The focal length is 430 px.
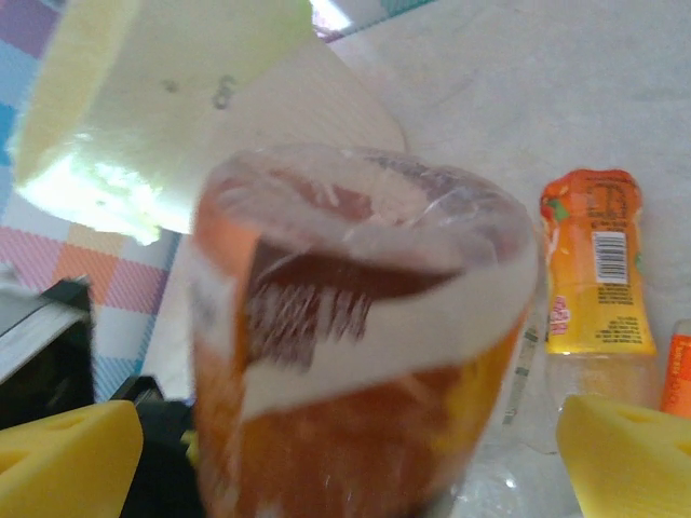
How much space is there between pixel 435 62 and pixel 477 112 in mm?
102

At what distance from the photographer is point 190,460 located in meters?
0.135

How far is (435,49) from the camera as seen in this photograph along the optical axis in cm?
49.2

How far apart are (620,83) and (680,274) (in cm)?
16.7

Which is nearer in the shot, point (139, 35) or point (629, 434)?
point (629, 434)

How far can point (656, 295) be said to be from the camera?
0.953 ft

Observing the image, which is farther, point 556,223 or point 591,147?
point 591,147

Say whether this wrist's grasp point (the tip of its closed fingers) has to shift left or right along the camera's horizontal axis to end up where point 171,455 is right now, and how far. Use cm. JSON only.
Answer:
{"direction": "left", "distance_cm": 5.6}

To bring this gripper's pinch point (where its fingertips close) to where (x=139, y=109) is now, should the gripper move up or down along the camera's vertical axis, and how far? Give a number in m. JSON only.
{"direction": "up", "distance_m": 0.129}

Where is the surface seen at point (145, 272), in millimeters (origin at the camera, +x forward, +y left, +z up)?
(789, 365, -22)

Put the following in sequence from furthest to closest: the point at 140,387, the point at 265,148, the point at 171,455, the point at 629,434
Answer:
1. the point at 265,148
2. the point at 140,387
3. the point at 171,455
4. the point at 629,434

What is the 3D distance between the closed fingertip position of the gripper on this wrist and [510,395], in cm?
28.4

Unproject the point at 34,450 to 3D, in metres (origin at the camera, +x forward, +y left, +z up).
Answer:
(0.068, 0.050, -0.031)

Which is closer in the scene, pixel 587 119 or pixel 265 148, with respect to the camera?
pixel 265 148

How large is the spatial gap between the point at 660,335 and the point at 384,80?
15.99 inches

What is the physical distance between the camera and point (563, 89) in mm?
377

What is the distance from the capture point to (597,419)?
0.261ft

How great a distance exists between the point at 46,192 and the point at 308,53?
0.221 metres

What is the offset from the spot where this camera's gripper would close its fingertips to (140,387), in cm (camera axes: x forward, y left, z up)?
(7.5, 8.1, -1.6)

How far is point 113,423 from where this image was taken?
0.272ft

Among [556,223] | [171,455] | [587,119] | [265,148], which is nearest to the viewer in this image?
[171,455]

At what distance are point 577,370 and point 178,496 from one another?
0.795ft

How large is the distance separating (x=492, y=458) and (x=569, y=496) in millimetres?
56

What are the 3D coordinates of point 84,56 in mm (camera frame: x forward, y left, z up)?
(410, 249, 199)

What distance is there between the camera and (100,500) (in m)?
0.079

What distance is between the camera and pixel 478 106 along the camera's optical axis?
0.430 m

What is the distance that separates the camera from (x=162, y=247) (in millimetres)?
812
